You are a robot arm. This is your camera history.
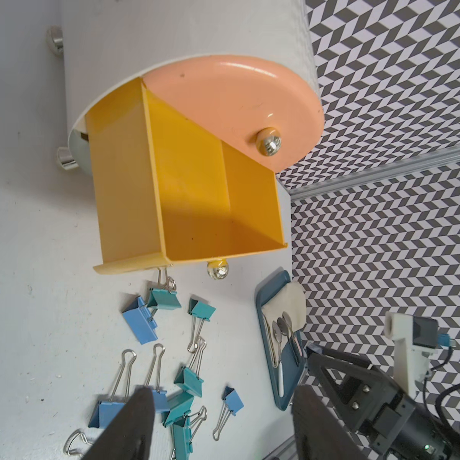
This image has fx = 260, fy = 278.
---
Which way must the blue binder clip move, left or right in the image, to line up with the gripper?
right
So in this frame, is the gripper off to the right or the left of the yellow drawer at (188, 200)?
right
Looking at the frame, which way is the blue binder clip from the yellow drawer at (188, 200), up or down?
down
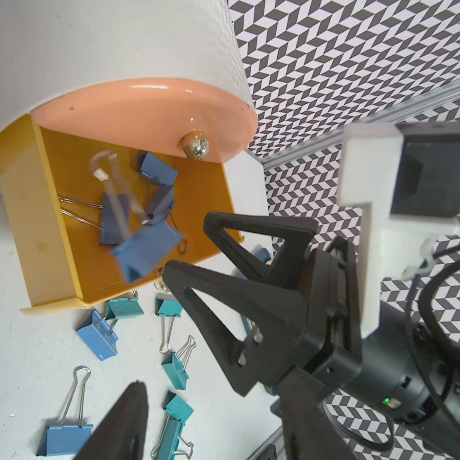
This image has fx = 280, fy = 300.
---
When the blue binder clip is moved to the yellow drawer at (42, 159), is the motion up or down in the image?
up
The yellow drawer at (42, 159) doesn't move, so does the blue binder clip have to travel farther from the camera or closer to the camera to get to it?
closer
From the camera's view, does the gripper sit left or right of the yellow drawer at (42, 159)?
right
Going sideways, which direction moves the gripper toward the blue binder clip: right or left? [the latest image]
left
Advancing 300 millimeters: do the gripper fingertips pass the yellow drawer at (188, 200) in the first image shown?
Yep
